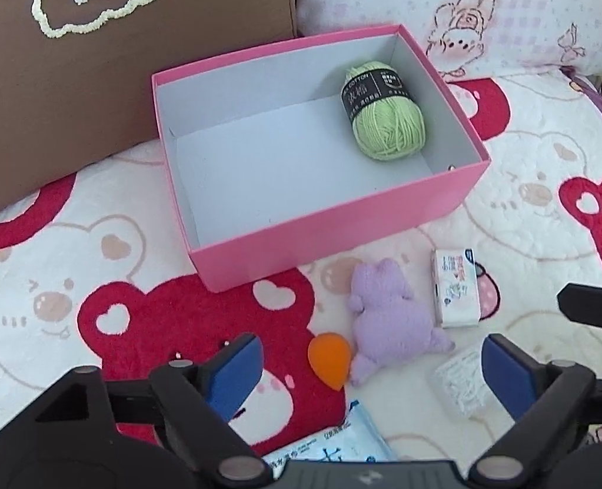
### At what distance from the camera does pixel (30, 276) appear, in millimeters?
around 432 mm

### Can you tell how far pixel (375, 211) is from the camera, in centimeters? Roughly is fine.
around 39 cm

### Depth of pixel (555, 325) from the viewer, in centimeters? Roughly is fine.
around 42 cm

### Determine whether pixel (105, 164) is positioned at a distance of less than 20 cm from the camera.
no

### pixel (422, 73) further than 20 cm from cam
yes

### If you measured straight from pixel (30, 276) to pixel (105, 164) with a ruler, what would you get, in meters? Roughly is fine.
around 0.16 m

